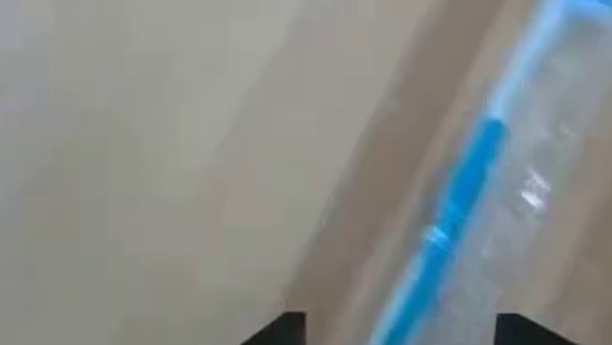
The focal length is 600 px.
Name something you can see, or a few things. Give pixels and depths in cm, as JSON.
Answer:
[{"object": "blue-and-white toothbrush", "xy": [459, 202], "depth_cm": 14.0}]

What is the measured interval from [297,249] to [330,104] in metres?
0.035

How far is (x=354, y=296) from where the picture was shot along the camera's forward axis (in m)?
0.133

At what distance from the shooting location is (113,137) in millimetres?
135

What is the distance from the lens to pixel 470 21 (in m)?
0.150

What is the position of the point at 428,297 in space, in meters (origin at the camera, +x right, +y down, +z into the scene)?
(0.028, 0.029, 0.135)

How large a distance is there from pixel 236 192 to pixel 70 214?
35mm

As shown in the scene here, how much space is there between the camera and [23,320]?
12.6 cm

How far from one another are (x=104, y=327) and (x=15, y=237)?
0.087 feet

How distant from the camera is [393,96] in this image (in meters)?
0.144

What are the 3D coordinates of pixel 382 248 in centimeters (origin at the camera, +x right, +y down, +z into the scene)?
(1.8, 1.7, 13.6)

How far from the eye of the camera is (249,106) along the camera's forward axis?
14.0cm

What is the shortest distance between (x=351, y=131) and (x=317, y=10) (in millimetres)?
30

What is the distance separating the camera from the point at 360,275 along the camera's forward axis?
0.441ft

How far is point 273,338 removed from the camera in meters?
0.090
